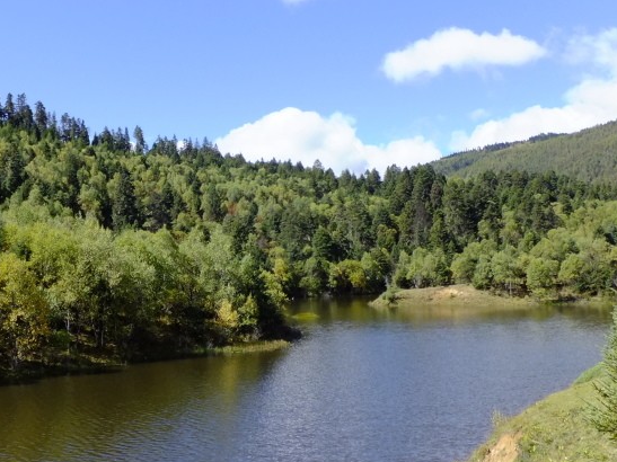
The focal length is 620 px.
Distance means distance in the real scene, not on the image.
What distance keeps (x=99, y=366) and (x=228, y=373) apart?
53.2ft

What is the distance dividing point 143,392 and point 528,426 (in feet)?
126

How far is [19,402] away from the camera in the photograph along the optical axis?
5501cm

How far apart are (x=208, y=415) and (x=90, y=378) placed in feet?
74.7

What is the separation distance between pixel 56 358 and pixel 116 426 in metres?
28.6

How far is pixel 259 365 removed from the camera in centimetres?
7920

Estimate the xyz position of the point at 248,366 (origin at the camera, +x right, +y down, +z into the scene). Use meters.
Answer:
(-7.89, 17.08, 78.17)

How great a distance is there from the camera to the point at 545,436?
32736 millimetres

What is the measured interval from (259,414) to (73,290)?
108ft

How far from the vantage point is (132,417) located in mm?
50450

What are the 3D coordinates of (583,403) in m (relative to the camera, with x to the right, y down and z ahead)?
(13.37, 8.61, 33.68)

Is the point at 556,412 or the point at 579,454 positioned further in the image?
the point at 556,412

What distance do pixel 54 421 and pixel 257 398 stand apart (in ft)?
62.8

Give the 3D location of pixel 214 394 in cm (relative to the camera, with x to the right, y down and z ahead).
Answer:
(-942, 1607, 6047)

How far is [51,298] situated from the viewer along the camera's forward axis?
71413 mm

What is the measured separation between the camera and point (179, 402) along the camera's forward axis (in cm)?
5639

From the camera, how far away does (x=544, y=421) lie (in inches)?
1381

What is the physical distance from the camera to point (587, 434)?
31379mm

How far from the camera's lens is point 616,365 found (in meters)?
26.2
